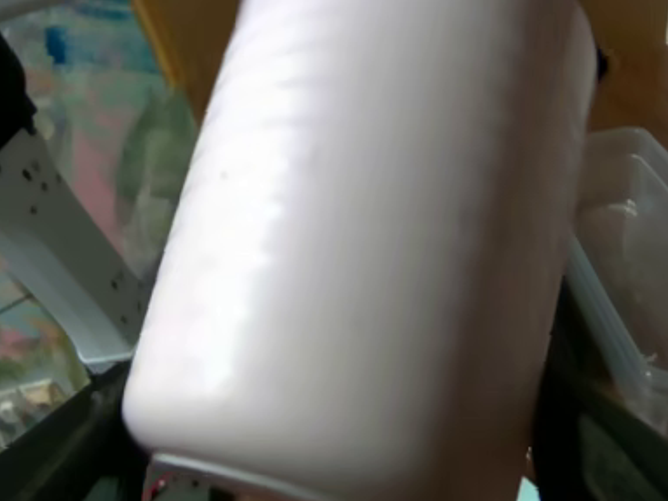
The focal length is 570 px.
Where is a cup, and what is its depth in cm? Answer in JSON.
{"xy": [365, 187], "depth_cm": 7.2}
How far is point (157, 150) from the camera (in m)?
1.022
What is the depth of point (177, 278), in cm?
7.9
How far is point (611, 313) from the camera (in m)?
0.461
